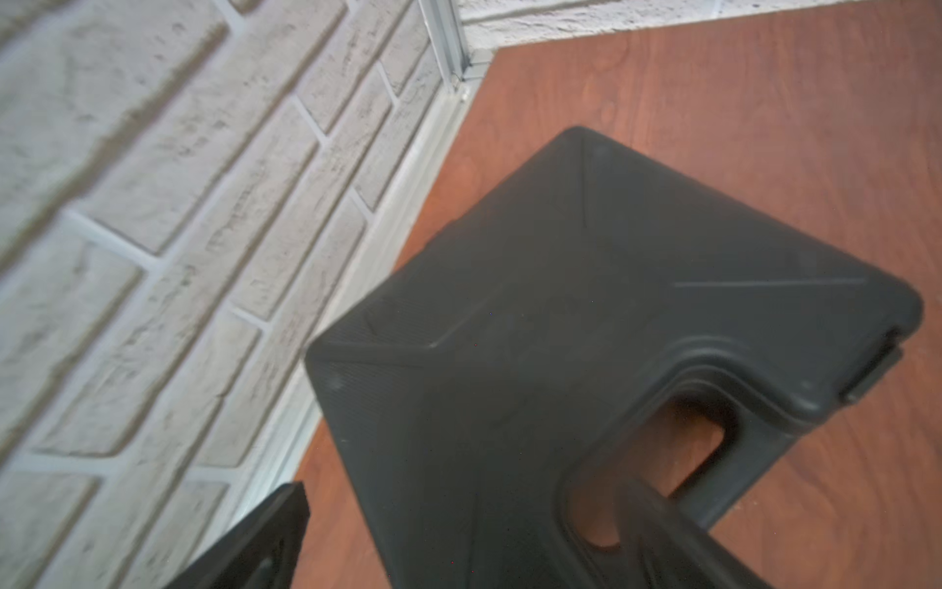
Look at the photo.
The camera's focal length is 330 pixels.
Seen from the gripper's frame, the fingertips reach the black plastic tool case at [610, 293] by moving 7.0cm to the right, 2.0cm up and 8.1cm forward.
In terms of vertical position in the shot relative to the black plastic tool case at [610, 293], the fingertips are further down.
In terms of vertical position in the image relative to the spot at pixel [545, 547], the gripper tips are further up.
